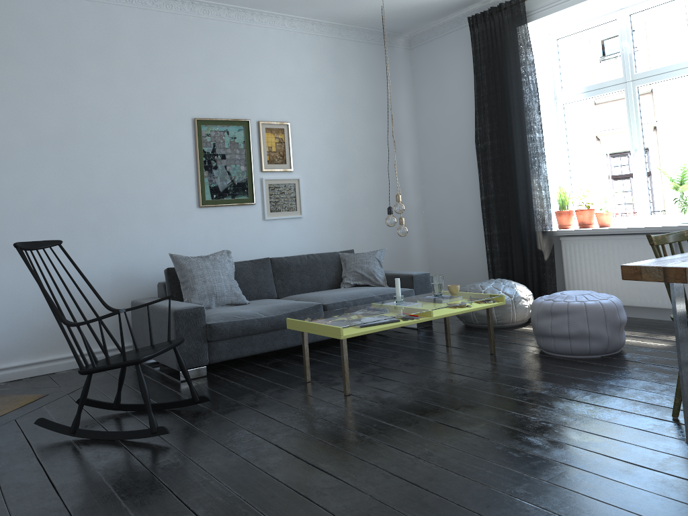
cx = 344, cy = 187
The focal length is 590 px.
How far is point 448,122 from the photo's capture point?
21.6 ft

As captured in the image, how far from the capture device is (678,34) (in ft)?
16.5

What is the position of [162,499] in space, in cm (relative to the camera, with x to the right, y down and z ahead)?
(-68, 116, 221)

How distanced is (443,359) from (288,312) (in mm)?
1189

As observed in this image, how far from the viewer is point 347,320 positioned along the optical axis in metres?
9.60

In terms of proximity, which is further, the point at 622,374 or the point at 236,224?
the point at 236,224

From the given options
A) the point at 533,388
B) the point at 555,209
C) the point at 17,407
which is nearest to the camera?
the point at 533,388

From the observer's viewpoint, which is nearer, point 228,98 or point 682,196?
point 682,196

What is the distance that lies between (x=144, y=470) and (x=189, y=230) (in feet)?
9.63

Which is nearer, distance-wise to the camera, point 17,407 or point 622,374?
point 622,374

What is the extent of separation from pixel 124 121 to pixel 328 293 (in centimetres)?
227

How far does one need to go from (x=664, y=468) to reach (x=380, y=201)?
4.55 metres

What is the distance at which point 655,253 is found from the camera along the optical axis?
2690 millimetres

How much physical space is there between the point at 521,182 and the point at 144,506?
438 centimetres

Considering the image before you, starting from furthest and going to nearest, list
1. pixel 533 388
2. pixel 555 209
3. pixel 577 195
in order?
1. pixel 555 209
2. pixel 577 195
3. pixel 533 388

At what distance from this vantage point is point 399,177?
6758 mm

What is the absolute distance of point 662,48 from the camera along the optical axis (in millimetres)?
5146

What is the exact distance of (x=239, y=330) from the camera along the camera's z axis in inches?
164

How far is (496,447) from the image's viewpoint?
2.46 meters

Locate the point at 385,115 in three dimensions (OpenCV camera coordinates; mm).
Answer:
(469, -813, 6720)

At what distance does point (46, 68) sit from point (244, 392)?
119 inches

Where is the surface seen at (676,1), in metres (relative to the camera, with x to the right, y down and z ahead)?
(2.83, -1.58, 5.05)

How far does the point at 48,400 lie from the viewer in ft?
12.3
